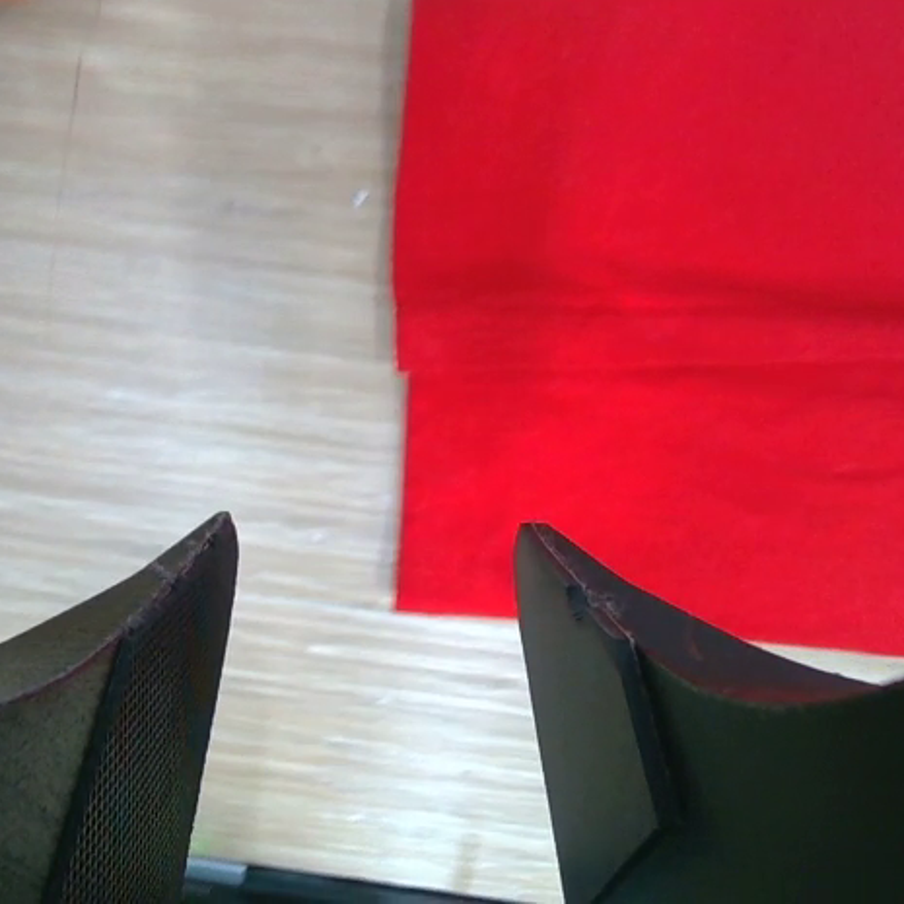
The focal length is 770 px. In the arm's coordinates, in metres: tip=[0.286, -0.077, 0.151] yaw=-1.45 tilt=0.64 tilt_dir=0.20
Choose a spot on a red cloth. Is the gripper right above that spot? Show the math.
Red cloth: at (704, 228)
Spot straight below the gripper: (407, 402)
Error right in the picture ≈ 0.101 m
Error up in the picture ≈ 0.062 m
Picture right, in the arm's axes = (cos(yaw), sin(yaw)) = (cos(-1.45), sin(-1.45)) = (0.121, -0.993)
Picture up, in the arm's axes = (-sin(yaw), cos(yaw)) = (0.993, 0.121)
Move = error right × picture right + error up × picture up = 0.101 × (0.121, -0.993) + 0.062 × (0.993, 0.121) = (0.074, -0.093) m
New position = tip + move = (0.286, -0.077) + (0.074, -0.093) = (0.360, -0.170) m
Length of the move = √(0.074² + (-0.093)²) = 0.119 m
Lined up (within 0.02 m)? 0.119 ≥ 0.02, so no
